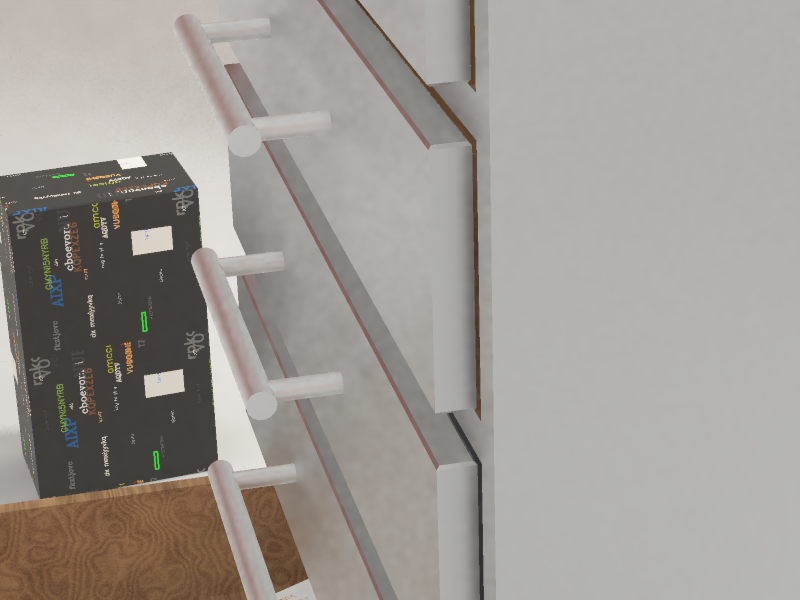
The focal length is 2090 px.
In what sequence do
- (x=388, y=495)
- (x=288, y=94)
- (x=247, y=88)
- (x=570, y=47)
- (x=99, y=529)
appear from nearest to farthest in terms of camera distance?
(x=570, y=47) < (x=388, y=495) < (x=288, y=94) < (x=247, y=88) < (x=99, y=529)

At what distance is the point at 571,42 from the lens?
0.53 metres

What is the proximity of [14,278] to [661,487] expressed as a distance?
1.957 feet

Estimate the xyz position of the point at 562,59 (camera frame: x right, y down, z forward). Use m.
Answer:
(0.041, -0.061, 0.530)

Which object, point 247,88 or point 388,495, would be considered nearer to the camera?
point 388,495

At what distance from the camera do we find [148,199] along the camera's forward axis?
43.96 inches

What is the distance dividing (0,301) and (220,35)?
0.67 metres

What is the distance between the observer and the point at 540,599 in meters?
0.59

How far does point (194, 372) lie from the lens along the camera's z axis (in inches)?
45.86

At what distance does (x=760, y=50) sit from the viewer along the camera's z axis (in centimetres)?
54.2

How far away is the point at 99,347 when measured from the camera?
114.0 centimetres

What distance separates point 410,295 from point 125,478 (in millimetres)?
608

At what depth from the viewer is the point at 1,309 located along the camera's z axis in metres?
1.41

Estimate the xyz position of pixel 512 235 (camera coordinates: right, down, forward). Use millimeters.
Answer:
(29, -17, 546)

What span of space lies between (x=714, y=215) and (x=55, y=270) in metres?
0.62

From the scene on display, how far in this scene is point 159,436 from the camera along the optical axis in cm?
117.3
